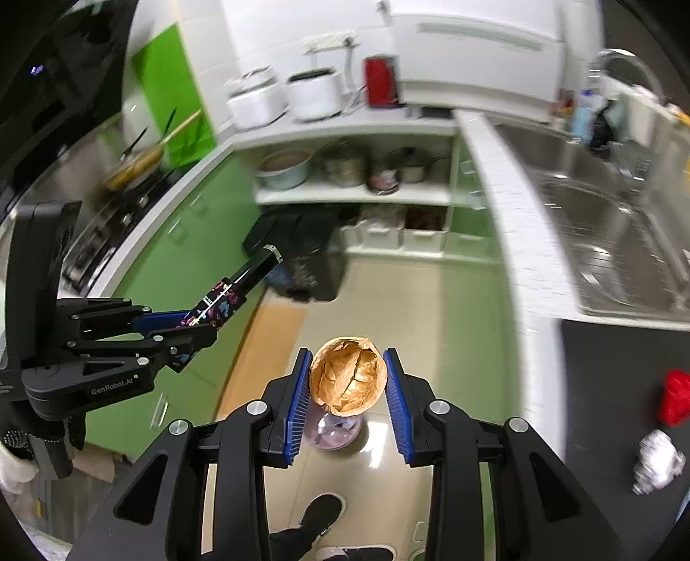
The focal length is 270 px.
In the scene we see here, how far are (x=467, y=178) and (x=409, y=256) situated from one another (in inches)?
29.64

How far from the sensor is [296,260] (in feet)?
3.567

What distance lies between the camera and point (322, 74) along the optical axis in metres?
0.762

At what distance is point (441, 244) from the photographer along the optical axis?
4.004 ft

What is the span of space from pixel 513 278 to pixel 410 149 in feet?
3.382

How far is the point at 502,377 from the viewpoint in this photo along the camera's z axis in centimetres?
27.8

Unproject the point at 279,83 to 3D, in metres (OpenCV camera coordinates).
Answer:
(-0.325, -0.997, 0.936)

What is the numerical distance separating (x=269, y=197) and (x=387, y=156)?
1.993 ft

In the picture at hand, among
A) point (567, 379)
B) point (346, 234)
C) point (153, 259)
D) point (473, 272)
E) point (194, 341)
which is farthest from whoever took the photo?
point (346, 234)

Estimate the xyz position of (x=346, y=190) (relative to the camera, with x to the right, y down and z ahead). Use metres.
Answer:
(-0.009, -0.467, 1.150)

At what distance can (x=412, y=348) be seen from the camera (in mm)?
1103

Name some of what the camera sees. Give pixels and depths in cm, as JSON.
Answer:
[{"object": "floor", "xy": [388, 294], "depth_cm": 129.3}]

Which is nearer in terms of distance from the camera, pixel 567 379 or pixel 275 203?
pixel 567 379

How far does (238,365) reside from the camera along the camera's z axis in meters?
1.164

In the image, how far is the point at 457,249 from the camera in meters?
0.826

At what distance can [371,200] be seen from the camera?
1095mm

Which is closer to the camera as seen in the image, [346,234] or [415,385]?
[415,385]

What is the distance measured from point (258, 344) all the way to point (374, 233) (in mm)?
787
